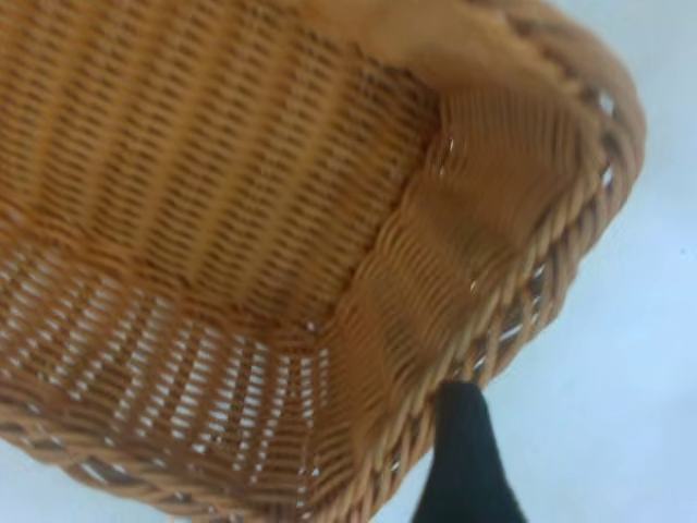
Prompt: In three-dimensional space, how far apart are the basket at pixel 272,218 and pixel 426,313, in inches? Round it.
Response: The distance is about 3in.

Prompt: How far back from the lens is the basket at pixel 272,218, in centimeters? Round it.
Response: I'd estimate 27cm.

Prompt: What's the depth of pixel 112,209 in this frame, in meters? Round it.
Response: Somewhere near 0.27m.

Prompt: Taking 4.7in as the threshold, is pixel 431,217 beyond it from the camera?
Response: Yes.

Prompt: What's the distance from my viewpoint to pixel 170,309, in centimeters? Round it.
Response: Looks like 28cm.

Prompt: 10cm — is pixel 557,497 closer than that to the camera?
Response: No.

